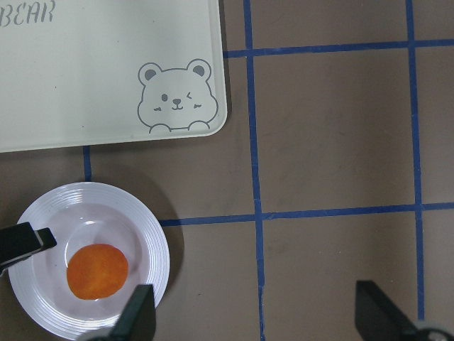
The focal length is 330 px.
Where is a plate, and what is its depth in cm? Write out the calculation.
Position in the image: (84, 213)
Edge pixels: (12, 288), (158, 223)
Span in pixels = √((158 − 12)² + (288 − 223)²) = 160 px
Actual span ≈ 22.3 cm
Depth = focal length × actual span / span in pixels = 330 × 22.3 / 160 = 46.0 cm
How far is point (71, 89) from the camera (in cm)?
47.2
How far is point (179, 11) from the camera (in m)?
0.471
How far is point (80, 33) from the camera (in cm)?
47.0
